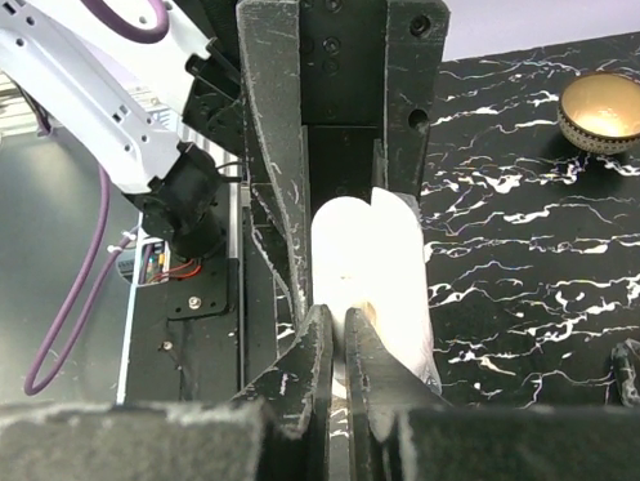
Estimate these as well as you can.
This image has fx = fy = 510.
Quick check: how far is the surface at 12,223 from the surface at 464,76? About 65.4 cm, straight-line.
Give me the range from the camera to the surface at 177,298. The depth is 57.6 cm.
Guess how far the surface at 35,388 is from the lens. I'd say 55.0 cm.
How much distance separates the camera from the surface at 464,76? The camera is 71.7 cm from the surface at 464,76.
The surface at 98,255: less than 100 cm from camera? yes
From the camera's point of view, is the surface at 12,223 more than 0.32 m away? yes
